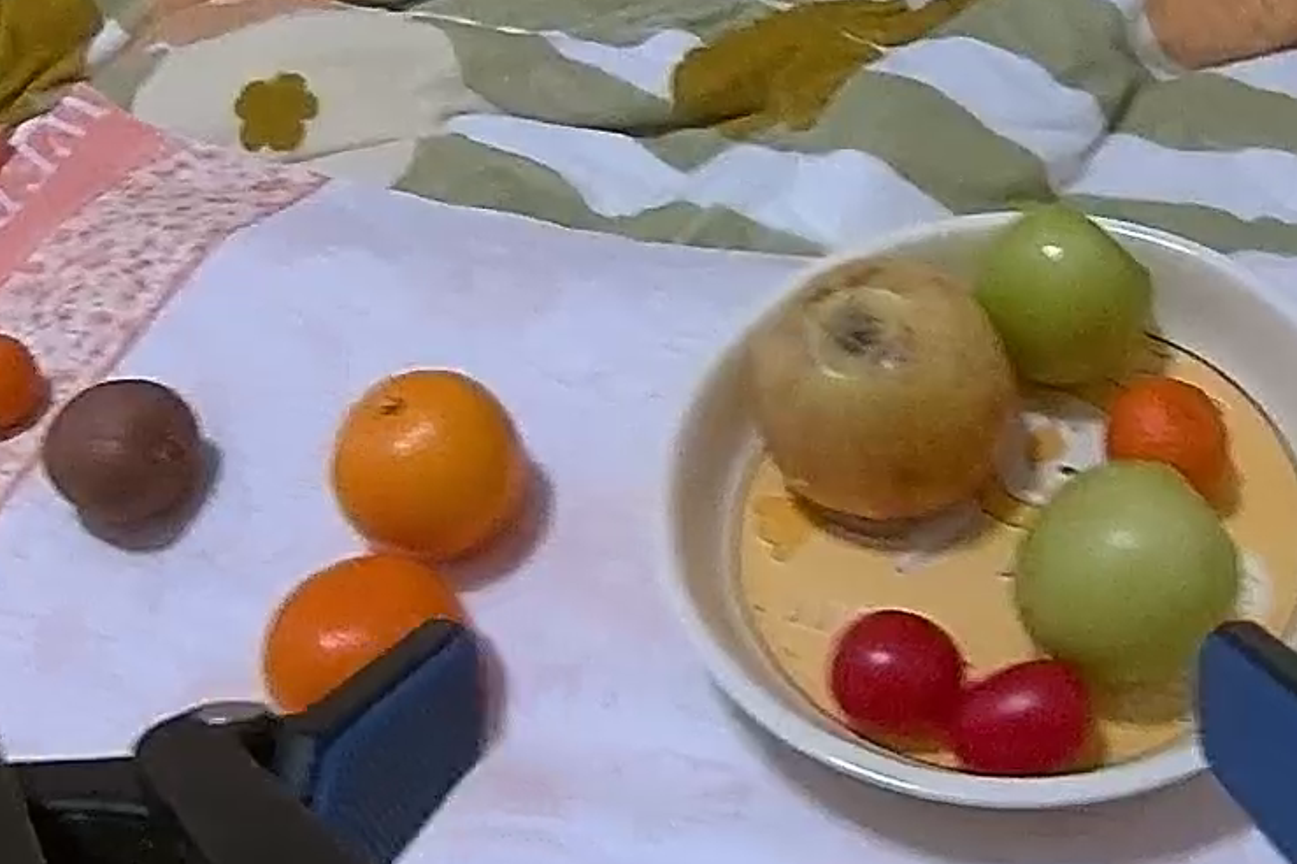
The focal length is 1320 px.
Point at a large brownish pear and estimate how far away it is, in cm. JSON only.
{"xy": [881, 392], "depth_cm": 33.5}
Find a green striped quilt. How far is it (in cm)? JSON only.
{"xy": [988, 23], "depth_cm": 82.5}
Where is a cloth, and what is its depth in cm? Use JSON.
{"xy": [567, 796], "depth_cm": 32.2}
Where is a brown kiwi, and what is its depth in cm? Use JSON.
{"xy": [120, 448], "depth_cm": 38.5}
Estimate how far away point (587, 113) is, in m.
0.870
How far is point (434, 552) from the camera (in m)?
0.366
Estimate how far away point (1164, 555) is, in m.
0.295
